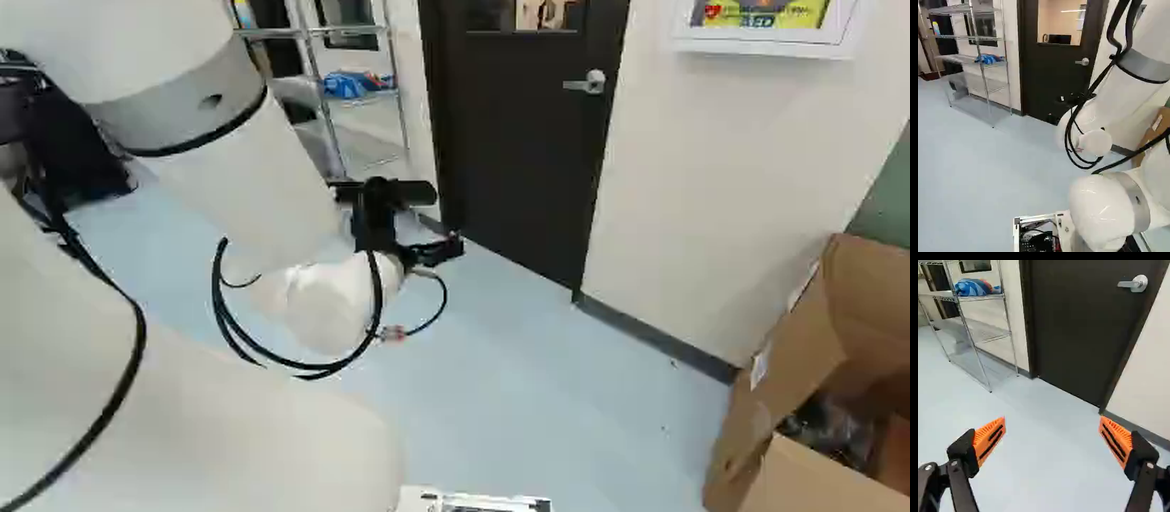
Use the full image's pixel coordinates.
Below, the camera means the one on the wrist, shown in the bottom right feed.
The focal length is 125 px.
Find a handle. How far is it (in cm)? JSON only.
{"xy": [1137, 283], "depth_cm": 61.1}
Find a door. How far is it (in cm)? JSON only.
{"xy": [1081, 329], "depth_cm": 95.3}
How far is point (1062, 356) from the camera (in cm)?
119.4
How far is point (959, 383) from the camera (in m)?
1.51
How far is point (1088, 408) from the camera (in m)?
1.22
